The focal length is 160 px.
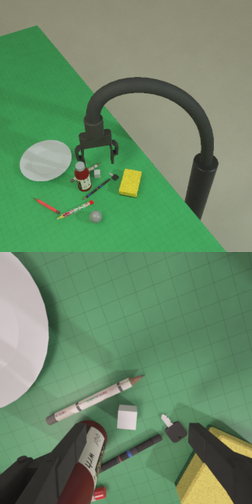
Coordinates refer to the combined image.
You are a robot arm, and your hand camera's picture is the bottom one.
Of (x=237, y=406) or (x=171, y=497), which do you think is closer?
(x=237, y=406)

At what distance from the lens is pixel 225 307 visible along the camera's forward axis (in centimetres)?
17.4

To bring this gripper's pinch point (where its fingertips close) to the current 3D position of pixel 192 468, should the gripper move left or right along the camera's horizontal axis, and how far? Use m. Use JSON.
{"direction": "right", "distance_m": 0.069}

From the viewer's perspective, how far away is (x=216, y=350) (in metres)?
0.181

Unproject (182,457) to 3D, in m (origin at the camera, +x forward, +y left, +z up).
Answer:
(0.202, -0.073, -0.103)

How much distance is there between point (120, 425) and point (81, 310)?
139 mm

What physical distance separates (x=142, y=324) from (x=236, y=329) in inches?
4.23

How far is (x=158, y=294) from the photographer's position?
6.84 inches

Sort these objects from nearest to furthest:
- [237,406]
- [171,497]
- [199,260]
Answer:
1. [199,260]
2. [237,406]
3. [171,497]

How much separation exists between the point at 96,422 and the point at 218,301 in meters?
0.200

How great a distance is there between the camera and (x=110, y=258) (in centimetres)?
17.0

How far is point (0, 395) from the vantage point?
0.598 ft

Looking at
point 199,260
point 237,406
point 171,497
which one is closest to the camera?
point 199,260

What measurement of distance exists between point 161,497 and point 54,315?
10.65 inches

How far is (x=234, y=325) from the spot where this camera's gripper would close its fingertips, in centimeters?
16.1

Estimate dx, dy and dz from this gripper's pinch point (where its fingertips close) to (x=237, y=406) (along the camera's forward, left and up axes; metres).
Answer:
(0.053, -0.126, 0.014)

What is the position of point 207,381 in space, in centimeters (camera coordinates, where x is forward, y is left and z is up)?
(18.6, -9.7, -0.5)

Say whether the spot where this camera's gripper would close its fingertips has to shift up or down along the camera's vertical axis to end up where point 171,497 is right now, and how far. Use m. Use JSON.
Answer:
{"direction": "down", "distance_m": 0.114}

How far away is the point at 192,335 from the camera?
0.587ft

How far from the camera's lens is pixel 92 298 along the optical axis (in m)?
0.176

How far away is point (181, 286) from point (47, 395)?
20.3cm

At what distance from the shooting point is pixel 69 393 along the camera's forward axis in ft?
0.635

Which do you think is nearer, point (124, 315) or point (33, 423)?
point (124, 315)

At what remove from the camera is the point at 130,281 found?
17.3cm

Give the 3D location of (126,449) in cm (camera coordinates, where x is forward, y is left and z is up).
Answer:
(20.2, -0.1, -9.3)

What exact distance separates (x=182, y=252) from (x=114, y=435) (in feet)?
0.735
